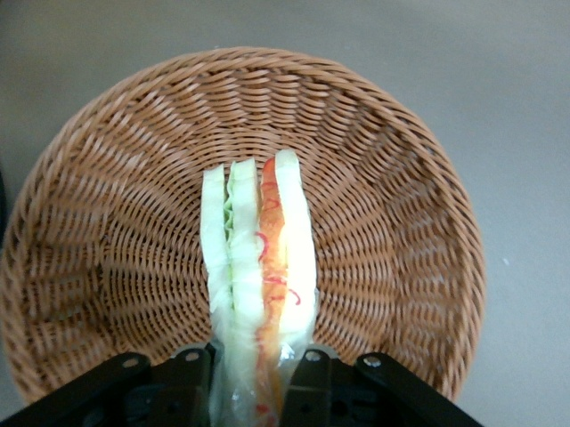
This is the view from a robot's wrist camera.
Query: Determine the distance from the sandwich near (259, 268) to the spot at (52, 331). Reply in plain English.
Result: Looks like 16.2 centimeters.
Query: Which sits closer to the camera, the sandwich near (259, 268) or the spot at (493, 243), in this frame? Reply in plain English.
Result: The sandwich near (259, 268) is nearer the lens.
Query: What distance is the spot at (349, 360) from the camera at? Reply in plain English.
Result: The camera is 25.2 centimeters from the spot at (349, 360).
Query: Depth to the spot at (77, 281), please. Reply in plain English.
Result: Depth: 23.1 centimeters.
Query: Depth-wise, the spot at (52, 331) or the spot at (555, 102): which comes first? Reply in plain English.
Result: The spot at (52, 331) sits closer.
Query: how far away is the spot at (347, 200) from the camera in this shot
Reply in plain English.
Result: Around 25.2 centimeters.
